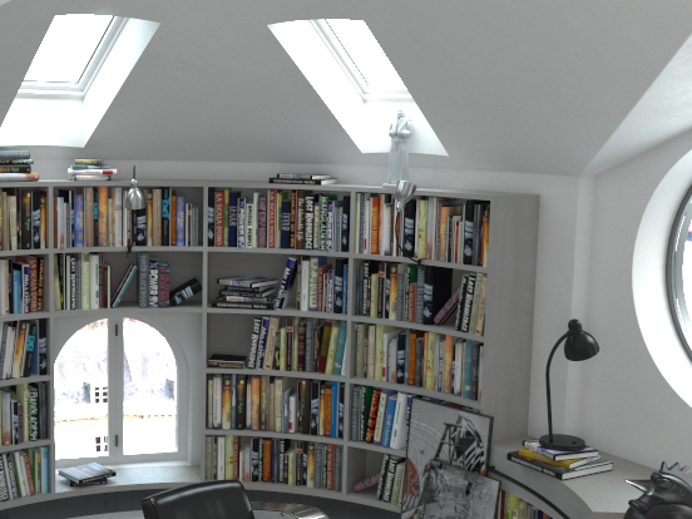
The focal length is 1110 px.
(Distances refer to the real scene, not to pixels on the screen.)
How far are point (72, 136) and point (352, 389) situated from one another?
7.50 feet

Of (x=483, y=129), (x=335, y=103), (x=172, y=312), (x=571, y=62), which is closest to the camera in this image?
(x=571, y=62)

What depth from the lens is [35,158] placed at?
664 cm

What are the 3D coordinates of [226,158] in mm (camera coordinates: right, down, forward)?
(-757, -637, 6996)

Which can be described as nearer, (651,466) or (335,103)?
(651,466)

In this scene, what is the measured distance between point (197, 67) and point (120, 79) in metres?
0.45

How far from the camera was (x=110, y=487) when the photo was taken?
267 inches

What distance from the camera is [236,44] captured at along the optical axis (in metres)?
5.94

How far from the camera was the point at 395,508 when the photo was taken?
663cm

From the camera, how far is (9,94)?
5.91m

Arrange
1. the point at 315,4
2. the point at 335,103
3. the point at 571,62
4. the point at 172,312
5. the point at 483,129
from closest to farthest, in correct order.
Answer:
the point at 571,62
the point at 315,4
the point at 483,129
the point at 335,103
the point at 172,312

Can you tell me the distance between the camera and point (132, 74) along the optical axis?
6100 millimetres

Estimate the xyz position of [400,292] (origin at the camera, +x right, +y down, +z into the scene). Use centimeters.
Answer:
(32, 20, 654)

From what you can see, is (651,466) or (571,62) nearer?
(571,62)

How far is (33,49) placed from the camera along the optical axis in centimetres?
560

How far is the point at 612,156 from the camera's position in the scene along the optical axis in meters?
5.70

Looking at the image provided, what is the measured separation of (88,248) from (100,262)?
0.15 m

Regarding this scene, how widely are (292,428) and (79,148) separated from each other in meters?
2.16

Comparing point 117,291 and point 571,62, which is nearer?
point 571,62

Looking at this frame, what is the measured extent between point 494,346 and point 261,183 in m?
1.72

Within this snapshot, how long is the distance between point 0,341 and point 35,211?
782 millimetres

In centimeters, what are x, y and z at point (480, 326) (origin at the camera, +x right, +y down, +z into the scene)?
(73, 37, 614)

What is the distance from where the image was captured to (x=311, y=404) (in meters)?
6.83
